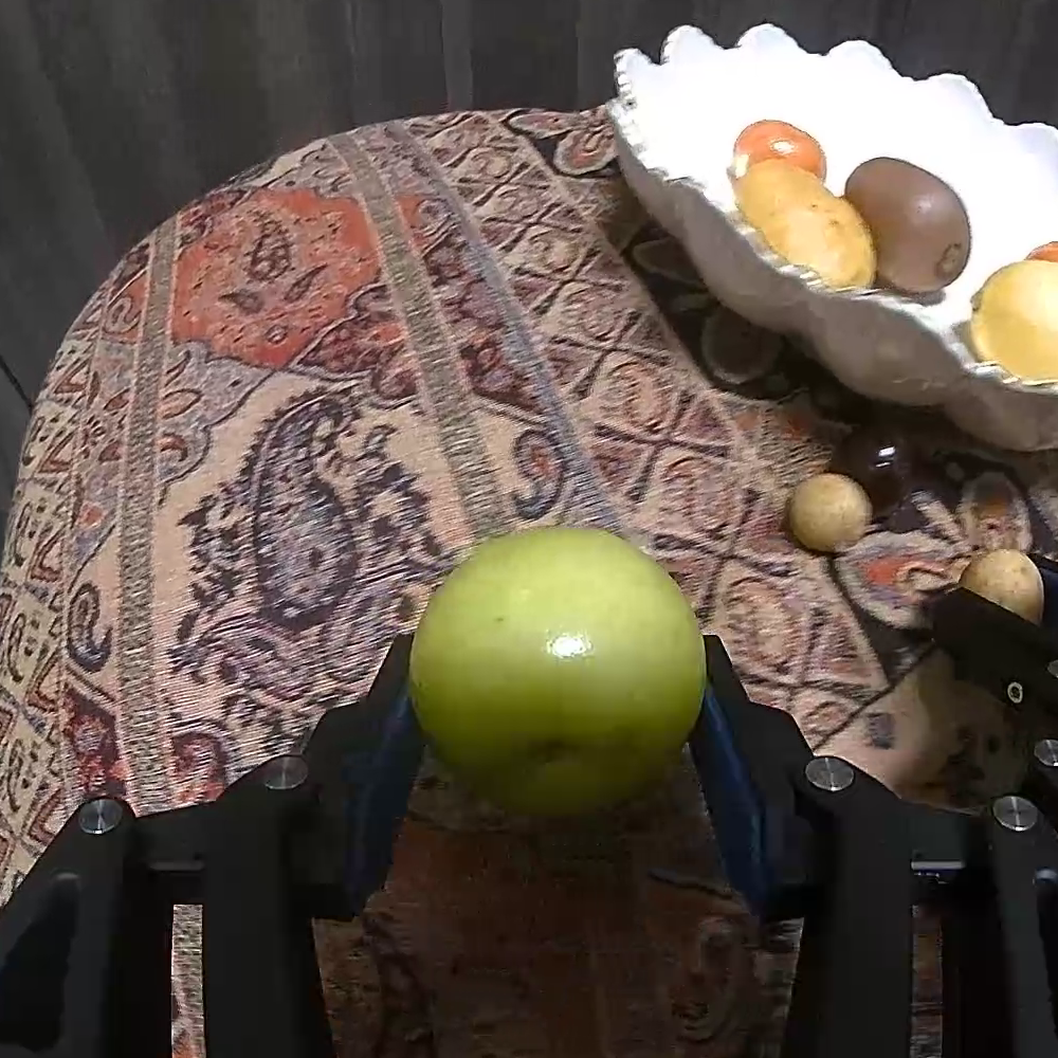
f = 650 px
<question>The green fruit at (560, 652) stays put; to reach it, must the patterned cloth at (413, 341) move farther from the camera or closer to it?
[A] closer
[B] farther</question>
<answer>[A]</answer>
<question>The green fruit at (560, 652) doesn't move. Which direction in the frame, up or down, does the patterned cloth at (413, 341) have to travel to reach it?
[A] up
[B] down</question>
<answer>[B]</answer>
<question>Is the green fruit at (560, 652) too wide to fit between gripper fingers that open to 0.03 m?
[A] No
[B] Yes</question>
<answer>[B]</answer>
